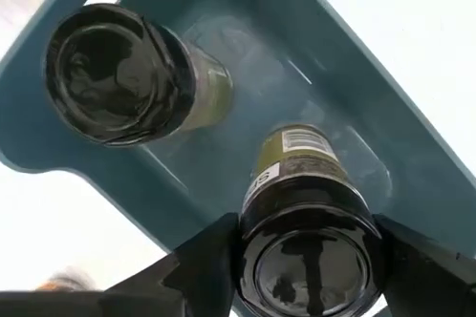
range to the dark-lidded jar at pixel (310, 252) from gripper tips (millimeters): 26
